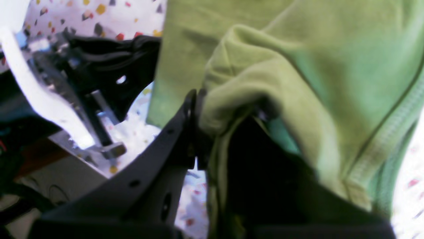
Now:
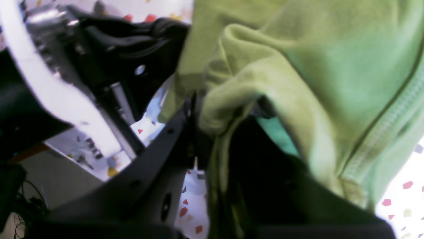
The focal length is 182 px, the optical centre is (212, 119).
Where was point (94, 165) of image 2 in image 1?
[100, 163]
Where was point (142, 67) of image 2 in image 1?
[123, 77]
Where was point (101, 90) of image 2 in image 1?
[84, 96]
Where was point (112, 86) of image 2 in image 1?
[92, 93]
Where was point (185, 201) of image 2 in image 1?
hidden
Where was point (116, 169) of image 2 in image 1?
[118, 166]
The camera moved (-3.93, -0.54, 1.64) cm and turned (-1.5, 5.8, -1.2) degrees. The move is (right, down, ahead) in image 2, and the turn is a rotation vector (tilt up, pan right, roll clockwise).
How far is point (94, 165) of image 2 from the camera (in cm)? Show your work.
Same point in image 1: (100, 163)
Lens distortion: small
Without the rotation = (100, 163) rotated by (1.5, -5.8, 1.2) degrees = (73, 158)
Parallax in x = 73 - 94 = -21 px
Pixels from centre = 73 - 212 = -139 px
Depth = (focal length * move right - pixels from centre * move ahead) / parallax = (182 * (-3.93) - (-139) * 1.64) / (-21) = (-715.26 - (-227.96)) / (-21) = -487.3 / (-21) = 23.2 cm
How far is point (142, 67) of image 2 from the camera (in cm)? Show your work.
Same point in image 1: (123, 77)
Lens distortion: small
Without the rotation = (123, 77) rotated by (1.5, -5.8, 1.2) degrees = (99, 67)
Parallax in x = 99 - 142 = -43 px
Pixels from centre = 99 - 212 = -113 px
Depth = (focal length * move right - pixels from centre * move ahead) / parallax = (182 * (-3.93) - (-113) * 1.64) / (-43) = (-715.26 - (-185.32)) / (-43) = -529.94 / (-43) = 12.3 cm
